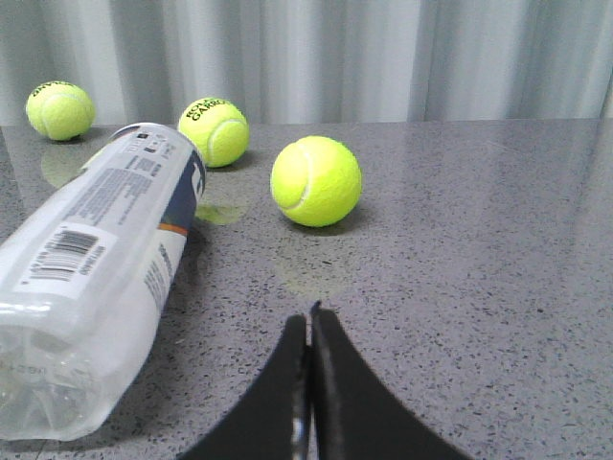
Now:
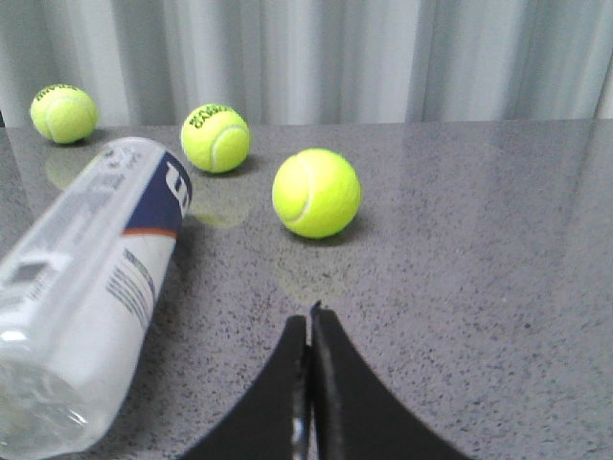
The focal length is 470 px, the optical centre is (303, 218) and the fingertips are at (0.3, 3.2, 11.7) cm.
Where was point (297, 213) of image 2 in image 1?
[296, 199]
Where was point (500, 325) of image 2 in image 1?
[511, 310]
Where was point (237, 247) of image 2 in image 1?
[233, 236]
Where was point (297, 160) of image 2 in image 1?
[296, 146]
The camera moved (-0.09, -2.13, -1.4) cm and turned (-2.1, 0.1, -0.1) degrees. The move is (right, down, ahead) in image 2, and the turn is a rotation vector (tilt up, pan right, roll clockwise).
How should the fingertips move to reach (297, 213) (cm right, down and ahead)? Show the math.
In image 1: (296, 199)
Lens distortion: small
Without the rotation = (296, 199) rotated by (2.1, -0.1, 0.1) degrees = (295, 182)
Parallax in y = 182 − 213 = -31 px
Pixels from centre = 182 − 218 = -36 px
Depth = (focal length × move down − pixels from centre × move ahead) ÷ parallax = (470 × (-2.13) − (-36) × (-1.4)) ÷ (-31) = (-1001.1 − 50.4) ÷ (-31) = -1051.5 ÷ (-31) = 33.9 cm
Right of the camera = (x − centre x) × depth ÷ focal length = (297 − 303) × 33.9 ÷ 470 = -0.4 cm
Down from the camera = (y − centre y) × depth ÷ focal length = (213 − 218) × 33.9 ÷ 470 = -0.4 cm
From the fingertips = (right, down, depth) − fingertips = (-0.4, -0.4, 33.9) − (0.3, 3.2, 11.7) = (-0.7, -3.6, 22.2) cm
Would closing now pinch that exact spot? no
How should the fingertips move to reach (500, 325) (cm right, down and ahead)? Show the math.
In image 1: (511, 310)
Lens distortion: small
Without the rotation = (511, 310) rotated by (2.1, -0.1, 0.1) degrees = (509, 293)
Parallax in y = 293 − 325 = -32 px
Pixels from centre = 293 − 218 = 75 px
Depth = (focal length × move down − pixels from centre × move ahead) ÷ parallax = (470 × (-2.13) − 75 × (-1.4)) ÷ (-32) = (-1001.1 − (-105)) ÷ (-32) = -896.1 ÷ (-32) = 28.0 cm
Right of the camera ≈ 11.6 cm
Down from the camera ≈ 6.3 cm
From the fingertips = (right, down, depth) − fingertips = (11.6, 6.3, 28.0) − (0.3, 3.2, 11.7) = (11.3, 3.1, 16.3) cm
Would closing now pinch that exact spot? no
